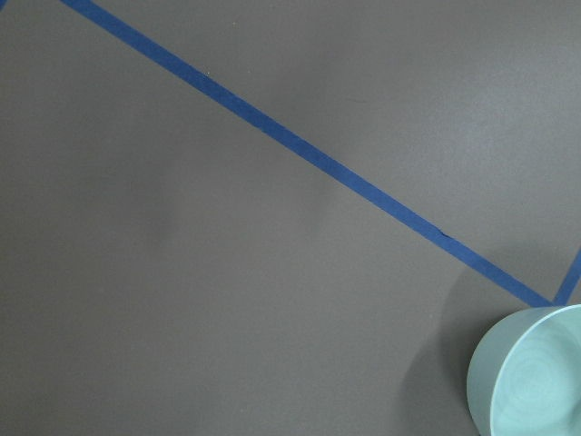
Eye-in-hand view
camera to point (x=556, y=96) distance pls
[mm] Format: JSON

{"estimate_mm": 283}

Measure how far point (x=376, y=193) and point (x=474, y=78) are from each other. [mm] Format: JSON

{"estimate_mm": 101}

How far off is point (x=473, y=178) from whoever took this picture, in mm? Format: JSON

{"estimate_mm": 276}

Give me the direct distance from point (x=127, y=323) to point (x=556, y=96). [mm] Format: JSON

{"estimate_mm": 313}

What's the distance from my viewpoint to point (x=505, y=15), in mm? Format: JSON

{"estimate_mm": 278}

Depth estimate for point (x=474, y=78), please. [mm] Format: JSON

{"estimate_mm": 276}

